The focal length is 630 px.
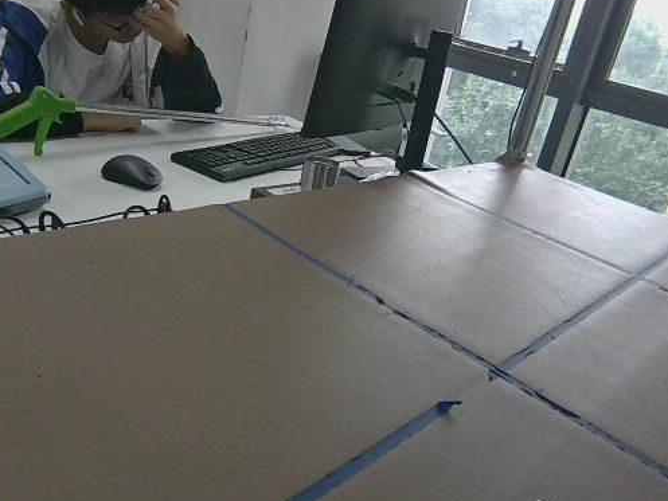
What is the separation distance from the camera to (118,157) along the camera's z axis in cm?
106.4

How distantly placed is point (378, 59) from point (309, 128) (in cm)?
19.8

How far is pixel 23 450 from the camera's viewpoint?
367 mm

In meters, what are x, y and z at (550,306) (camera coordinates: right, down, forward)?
(0.242, 0.063, 0.711)

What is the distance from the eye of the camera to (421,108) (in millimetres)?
1203

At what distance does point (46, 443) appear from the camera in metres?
0.38

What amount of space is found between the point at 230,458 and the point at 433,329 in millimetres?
271

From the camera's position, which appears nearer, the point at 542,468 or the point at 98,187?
the point at 542,468

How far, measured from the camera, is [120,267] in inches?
23.20

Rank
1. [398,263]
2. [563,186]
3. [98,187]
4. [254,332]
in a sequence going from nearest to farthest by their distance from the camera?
[254,332]
[398,263]
[98,187]
[563,186]

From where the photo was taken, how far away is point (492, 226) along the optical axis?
93.1cm

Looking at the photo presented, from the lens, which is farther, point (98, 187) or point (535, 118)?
point (535, 118)

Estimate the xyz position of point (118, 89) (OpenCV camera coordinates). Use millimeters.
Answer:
(-496, -373, 1423)

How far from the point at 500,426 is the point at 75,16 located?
3.928 feet

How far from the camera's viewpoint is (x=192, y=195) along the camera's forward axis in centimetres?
106.4

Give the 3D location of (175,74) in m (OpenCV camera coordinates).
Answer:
(-0.355, -0.395, 1.384)

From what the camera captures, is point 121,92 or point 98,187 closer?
point 98,187

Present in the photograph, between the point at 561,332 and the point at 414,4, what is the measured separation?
0.72m

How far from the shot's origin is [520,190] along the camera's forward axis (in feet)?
3.82

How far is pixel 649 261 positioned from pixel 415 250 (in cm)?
38.9

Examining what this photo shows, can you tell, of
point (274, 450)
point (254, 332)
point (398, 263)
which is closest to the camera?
point (274, 450)

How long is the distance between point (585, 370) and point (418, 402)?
0.646 feet

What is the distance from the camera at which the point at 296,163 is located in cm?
133.6
